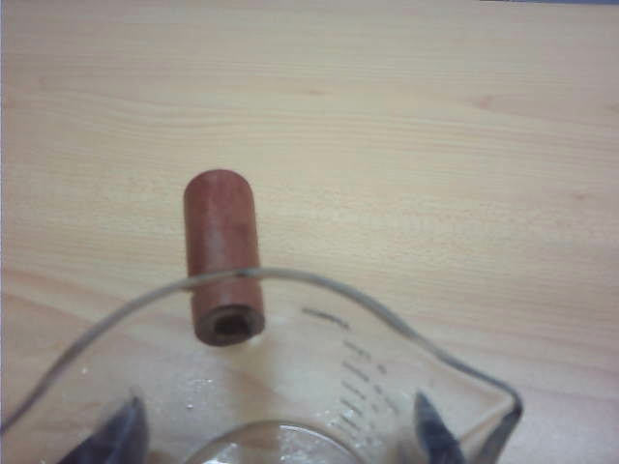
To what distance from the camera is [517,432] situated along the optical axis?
109 mm

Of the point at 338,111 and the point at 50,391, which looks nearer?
the point at 50,391

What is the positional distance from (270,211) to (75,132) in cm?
11.6

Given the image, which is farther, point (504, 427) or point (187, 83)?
point (187, 83)

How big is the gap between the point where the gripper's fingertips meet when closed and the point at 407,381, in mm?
40

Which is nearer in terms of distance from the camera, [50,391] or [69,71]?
[50,391]

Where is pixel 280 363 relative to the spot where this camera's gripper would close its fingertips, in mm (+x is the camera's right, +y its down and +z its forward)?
(-1, -1, 23)

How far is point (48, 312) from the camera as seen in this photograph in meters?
0.137

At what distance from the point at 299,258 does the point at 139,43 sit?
0.238 metres

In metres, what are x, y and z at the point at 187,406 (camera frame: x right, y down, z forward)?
(-0.031, 0.043, 0.109)

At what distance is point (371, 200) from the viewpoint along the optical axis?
17.6cm

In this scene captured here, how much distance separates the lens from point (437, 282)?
14.5 centimetres

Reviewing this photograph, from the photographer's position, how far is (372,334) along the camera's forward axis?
128 mm

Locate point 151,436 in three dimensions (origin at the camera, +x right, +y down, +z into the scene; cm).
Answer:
(-3.8, 4.8, 10.4)

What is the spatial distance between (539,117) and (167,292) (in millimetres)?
199

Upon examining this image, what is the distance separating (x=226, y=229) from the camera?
10.0 cm

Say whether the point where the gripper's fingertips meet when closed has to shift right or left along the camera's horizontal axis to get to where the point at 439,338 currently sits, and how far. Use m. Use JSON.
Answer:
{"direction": "right", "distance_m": 0.045}

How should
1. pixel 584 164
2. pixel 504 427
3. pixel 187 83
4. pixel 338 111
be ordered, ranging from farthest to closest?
pixel 187 83
pixel 338 111
pixel 584 164
pixel 504 427

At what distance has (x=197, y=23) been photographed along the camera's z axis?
335mm

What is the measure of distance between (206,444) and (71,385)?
4.1 centimetres

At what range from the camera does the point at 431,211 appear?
0.563 ft

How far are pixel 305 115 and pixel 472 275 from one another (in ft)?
0.410

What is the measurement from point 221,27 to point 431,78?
0.166m

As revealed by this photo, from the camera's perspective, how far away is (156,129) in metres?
0.219

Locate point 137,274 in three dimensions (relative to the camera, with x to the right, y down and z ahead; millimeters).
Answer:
(-60, 15, 148)

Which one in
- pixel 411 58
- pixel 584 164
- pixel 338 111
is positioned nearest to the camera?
pixel 584 164
